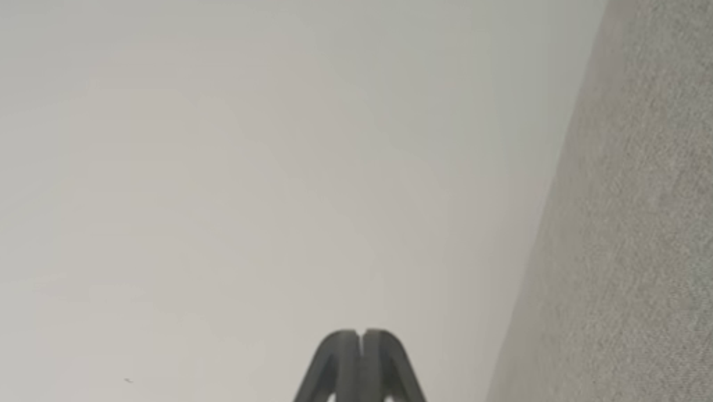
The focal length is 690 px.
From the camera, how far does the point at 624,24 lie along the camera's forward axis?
0.303m

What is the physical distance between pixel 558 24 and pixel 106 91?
0.359 meters

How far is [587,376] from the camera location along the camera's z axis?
29.5 centimetres

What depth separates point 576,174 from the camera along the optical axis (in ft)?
1.129

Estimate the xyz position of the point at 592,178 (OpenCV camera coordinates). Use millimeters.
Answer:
(109, -10, 315)

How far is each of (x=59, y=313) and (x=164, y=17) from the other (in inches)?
11.15

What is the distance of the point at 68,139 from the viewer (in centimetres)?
54.4

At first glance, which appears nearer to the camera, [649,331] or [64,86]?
[649,331]

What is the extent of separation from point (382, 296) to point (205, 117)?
0.722 ft

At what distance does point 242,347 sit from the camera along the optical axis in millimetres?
632

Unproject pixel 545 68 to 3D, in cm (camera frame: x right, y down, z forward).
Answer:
(15.5, -10.8, 56.3)

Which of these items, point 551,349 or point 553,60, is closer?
point 551,349

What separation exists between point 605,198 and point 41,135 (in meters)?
0.438

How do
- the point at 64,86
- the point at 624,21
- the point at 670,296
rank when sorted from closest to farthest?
the point at 670,296, the point at 624,21, the point at 64,86

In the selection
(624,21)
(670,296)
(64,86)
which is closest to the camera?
(670,296)

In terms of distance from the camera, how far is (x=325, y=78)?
540 millimetres

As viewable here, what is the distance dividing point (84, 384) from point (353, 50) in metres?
0.403

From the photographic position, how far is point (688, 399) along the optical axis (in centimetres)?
21.5

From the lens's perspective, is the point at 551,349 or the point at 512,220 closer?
the point at 551,349

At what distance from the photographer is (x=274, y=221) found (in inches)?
22.83

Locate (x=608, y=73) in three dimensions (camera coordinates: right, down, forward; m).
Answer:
(0.116, -0.059, 0.318)

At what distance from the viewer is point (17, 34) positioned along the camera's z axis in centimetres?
50.9

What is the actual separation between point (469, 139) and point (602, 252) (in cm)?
28.3
